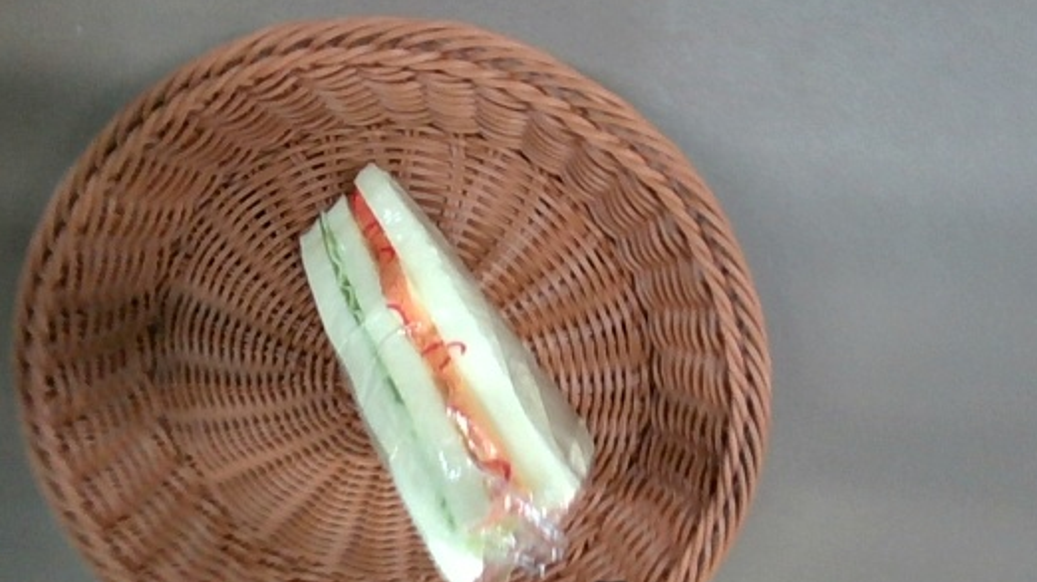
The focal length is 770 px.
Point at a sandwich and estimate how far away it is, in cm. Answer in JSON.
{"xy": [442, 378], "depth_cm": 24.8}
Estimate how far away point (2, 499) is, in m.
0.38
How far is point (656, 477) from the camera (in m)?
0.33
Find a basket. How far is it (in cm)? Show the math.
Pixel: (179, 255)
Endpoints: (14, 369), (769, 369)
Apparent size = 769 - 14 = 755 px
Actual size ~ 28.9 cm
Distance = focal length * actual size / apparent size = 770 * 28.9 / 755 = 29.5 cm
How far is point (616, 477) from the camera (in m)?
0.35
